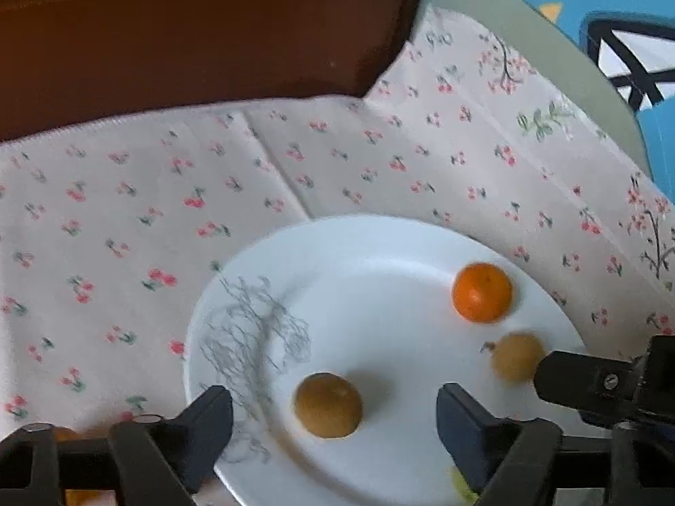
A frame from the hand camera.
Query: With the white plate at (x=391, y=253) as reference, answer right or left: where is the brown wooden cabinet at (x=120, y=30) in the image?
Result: left
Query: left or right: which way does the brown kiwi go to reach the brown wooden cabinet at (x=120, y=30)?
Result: left
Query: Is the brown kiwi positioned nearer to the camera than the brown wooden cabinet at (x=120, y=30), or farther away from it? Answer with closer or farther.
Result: closer
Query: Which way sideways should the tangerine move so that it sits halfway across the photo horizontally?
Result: left
